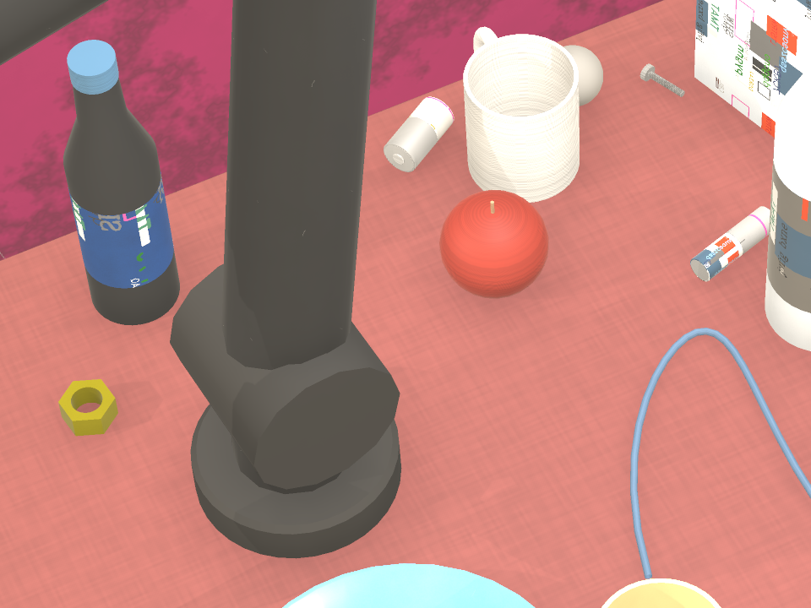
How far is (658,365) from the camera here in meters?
2.10

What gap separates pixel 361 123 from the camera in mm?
1792

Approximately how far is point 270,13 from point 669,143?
1.877 ft

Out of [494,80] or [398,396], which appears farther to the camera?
[494,80]

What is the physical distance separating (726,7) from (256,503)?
47.4cm

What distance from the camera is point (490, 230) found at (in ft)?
6.88

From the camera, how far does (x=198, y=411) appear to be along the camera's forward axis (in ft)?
6.89

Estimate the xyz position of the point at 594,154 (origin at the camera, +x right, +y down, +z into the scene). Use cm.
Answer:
(13.0, -10.2, 221.6)

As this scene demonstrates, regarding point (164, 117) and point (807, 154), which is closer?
point (807, 154)

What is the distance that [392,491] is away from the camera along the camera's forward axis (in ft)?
6.67

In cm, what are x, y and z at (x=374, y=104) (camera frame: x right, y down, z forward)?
(-2.4, -15.5, 249.8)

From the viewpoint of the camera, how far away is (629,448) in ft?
6.77

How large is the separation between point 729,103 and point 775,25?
0.12 m

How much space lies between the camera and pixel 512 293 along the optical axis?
211.9 cm

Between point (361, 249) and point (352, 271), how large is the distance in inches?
11.05

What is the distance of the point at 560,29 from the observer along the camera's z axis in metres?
2.53

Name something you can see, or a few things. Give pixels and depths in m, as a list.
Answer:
- bolt (650,74): 2.248 m
